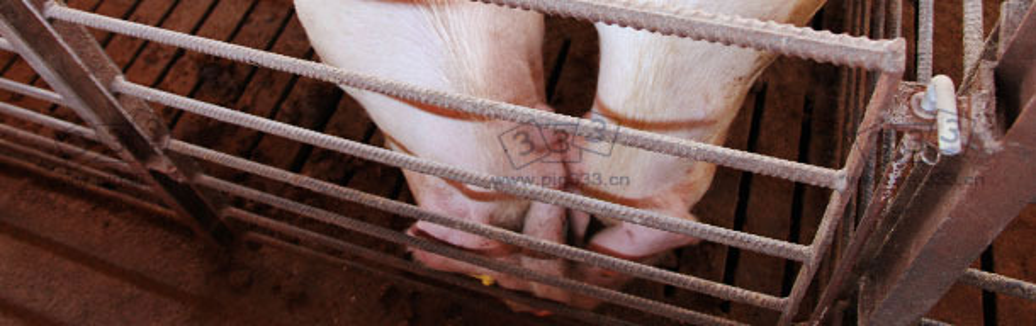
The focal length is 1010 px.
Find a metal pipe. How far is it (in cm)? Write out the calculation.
Pixel: (481, 231)
Opposite edges: (170, 145), (777, 308)
Apparent size = sqrt((777 - 170)**2 + (308 - 145)**2) = 629 px
Real size ~ 74.4 cm
Distance from the camera = focal length * real size / apparent size = 1010 * 74.4 / 629 = 119.5 cm
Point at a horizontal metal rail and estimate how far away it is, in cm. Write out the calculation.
Pixel: (469, 177)
Opposite edges: (112, 85), (805, 253)
Apparent size = sqrt((805 - 112)**2 + (253 - 85)**2) = 713 px
Real size ~ 76.6 cm
Distance from the camera = focal length * real size / apparent size = 1010 * 76.6 / 713 = 108.5 cm
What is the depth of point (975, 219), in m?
0.903
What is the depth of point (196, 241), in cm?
169.2
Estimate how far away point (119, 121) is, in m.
1.286
